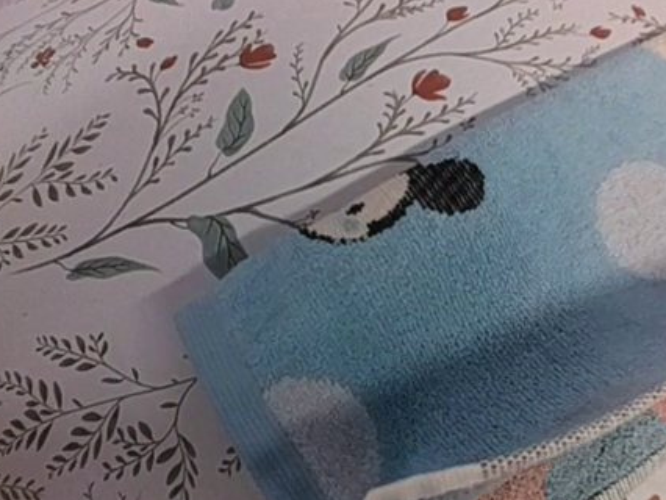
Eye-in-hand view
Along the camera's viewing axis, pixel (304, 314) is seventeen centimetres out.
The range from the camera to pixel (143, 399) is seventeen centimetres.
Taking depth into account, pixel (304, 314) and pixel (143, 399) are six centimetres apart.
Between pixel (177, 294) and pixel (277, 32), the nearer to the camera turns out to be pixel (177, 294).
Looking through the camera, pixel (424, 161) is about eighteen centimetres away.
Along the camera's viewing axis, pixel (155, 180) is twenty centimetres out.
